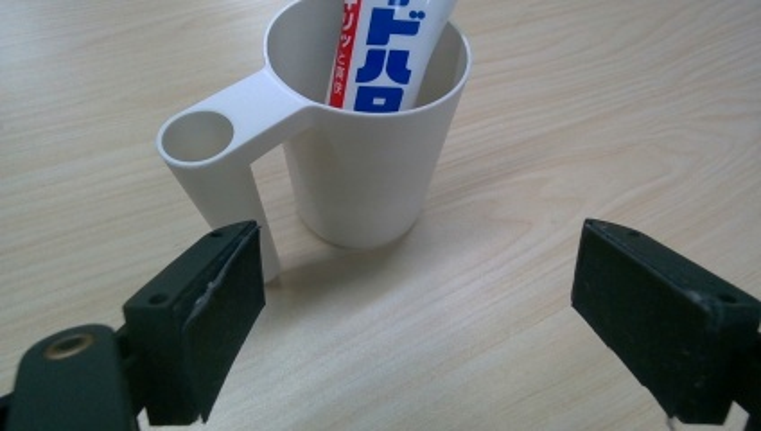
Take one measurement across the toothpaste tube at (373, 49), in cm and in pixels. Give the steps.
Physical size ≈ 3.2 cm
Edge pixels: (339, 44), (427, 59)
Apparent size = √((427 - 339)² + (59 - 44)²) = 89 px
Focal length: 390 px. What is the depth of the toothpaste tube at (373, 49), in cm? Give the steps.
Depth = focal length × physical size / apparent size = 390 × 3.2 / 89 = 14.0 cm
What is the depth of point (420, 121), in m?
0.126
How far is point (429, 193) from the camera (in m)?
0.227
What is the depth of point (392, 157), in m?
0.139
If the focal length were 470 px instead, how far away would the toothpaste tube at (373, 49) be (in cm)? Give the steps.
Depth = focal length × physical size / apparent size = 470 × 3.2 / 89 = 16.9 cm
